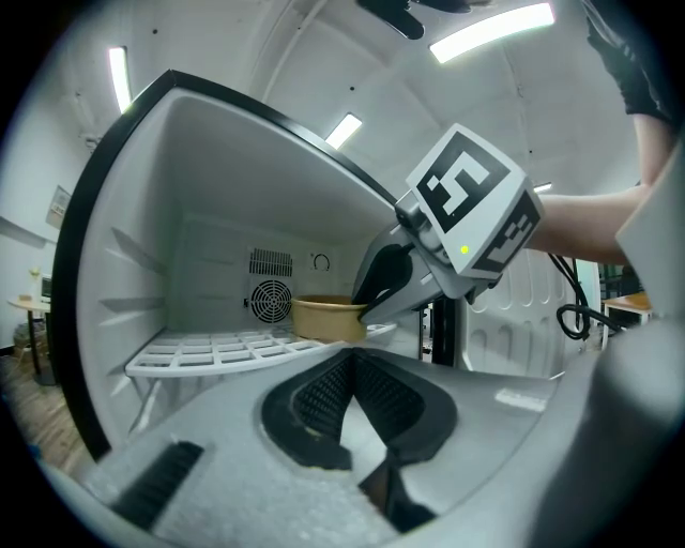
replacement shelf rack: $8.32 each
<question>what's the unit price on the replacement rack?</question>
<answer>$8.32 each</answer>
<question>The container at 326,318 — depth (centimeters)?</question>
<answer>18 centimetres</answer>
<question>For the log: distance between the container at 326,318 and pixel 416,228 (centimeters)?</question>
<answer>13 centimetres</answer>
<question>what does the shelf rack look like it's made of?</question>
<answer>It looks like white plastic or coated wire.</answer>
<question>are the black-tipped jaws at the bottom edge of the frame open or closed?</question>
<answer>They look slightly open at the near end, with the tips meeting at the far end.</answer>
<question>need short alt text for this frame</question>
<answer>Gripper holding a tan bowl inside a small fridge</answer>
